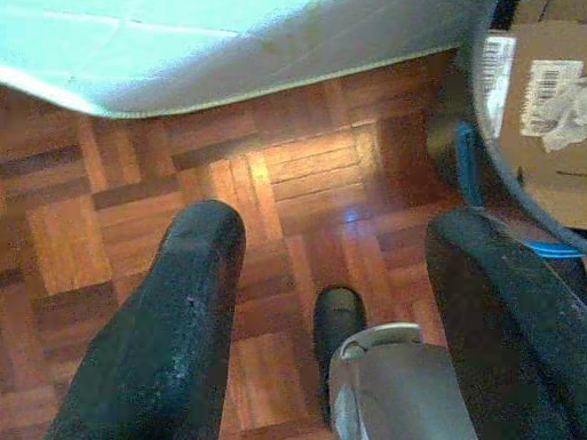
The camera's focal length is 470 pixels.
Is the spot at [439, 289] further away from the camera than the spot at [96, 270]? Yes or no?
No

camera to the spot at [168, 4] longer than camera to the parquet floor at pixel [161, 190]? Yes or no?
No

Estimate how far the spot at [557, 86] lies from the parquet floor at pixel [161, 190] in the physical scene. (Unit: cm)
49.4 cm

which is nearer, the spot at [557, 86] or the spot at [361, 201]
The spot at [557, 86]

